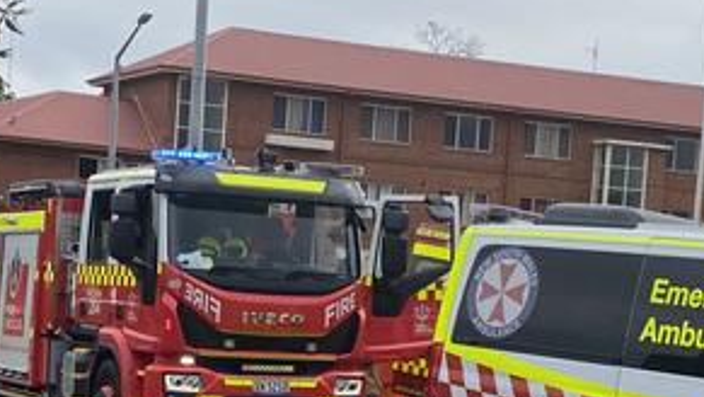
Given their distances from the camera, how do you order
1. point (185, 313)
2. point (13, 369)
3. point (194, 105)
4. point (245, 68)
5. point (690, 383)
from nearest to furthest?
point (690, 383), point (185, 313), point (13, 369), point (194, 105), point (245, 68)

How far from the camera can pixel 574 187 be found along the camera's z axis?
67461 mm

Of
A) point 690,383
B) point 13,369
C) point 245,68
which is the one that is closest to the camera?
point 690,383

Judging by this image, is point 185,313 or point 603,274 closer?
point 603,274

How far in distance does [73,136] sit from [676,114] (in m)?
24.1

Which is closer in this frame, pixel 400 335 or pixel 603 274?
pixel 603 274

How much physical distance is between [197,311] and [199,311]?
22mm

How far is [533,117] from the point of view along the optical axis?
6685 cm

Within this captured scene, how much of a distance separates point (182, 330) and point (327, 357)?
4.68 feet

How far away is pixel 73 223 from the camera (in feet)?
59.1

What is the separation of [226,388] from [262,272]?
1138 millimetres

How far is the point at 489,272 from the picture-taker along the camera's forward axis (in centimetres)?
1225

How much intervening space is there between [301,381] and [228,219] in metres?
1.64

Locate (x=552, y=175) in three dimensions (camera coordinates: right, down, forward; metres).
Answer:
(7.98, -0.92, 67.45)

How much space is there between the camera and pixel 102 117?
68290 millimetres

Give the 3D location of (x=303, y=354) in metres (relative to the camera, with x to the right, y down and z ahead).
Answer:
(-0.45, 1.44, 15.68)

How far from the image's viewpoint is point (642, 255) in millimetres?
11257

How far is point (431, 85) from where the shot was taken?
6660cm

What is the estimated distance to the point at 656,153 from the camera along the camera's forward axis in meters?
68.1

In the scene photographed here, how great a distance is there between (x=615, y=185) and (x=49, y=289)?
5175 centimetres

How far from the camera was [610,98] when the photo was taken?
6962cm

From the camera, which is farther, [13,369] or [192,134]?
[192,134]

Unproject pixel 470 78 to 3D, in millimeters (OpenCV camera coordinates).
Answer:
(4774, -4812, 68575)
